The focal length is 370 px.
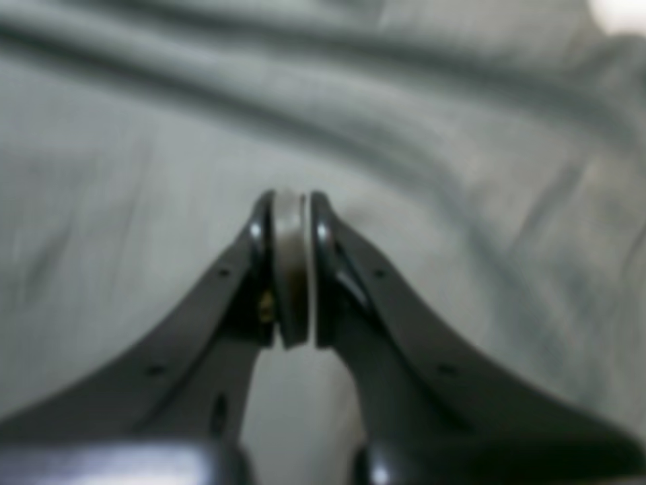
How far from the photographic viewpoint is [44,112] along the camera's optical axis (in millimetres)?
180

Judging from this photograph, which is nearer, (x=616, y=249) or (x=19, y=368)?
(x=19, y=368)

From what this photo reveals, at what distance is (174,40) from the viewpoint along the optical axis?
200 millimetres

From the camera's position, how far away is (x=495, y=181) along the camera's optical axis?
0.225 meters

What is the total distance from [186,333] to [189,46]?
0.192m

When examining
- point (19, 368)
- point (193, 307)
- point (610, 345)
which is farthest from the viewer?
point (610, 345)

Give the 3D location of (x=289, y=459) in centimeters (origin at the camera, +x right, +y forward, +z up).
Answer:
(-1.7, 17.6, -10.4)

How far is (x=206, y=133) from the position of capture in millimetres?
195

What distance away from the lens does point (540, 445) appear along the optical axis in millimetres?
40

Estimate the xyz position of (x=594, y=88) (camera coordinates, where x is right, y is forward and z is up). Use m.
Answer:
(0.182, 0.254, 0.103)

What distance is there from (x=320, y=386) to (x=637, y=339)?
19.3 cm

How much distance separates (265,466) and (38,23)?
25.4 cm

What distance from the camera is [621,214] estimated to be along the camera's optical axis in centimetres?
24.0

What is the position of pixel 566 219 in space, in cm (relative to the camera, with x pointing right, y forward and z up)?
(14.8, 23.1, 1.4)

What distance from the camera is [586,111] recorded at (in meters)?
0.249

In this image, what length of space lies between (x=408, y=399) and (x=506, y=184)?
7.85 inches

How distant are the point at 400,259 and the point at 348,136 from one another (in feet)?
0.246

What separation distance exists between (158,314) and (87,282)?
0.122 feet

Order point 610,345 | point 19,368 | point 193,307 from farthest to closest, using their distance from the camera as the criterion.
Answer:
point 610,345
point 19,368
point 193,307

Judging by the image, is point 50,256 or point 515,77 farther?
point 515,77

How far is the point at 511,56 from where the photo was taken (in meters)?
0.244

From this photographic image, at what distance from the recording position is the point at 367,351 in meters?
0.080

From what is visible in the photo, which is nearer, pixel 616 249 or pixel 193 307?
pixel 193 307
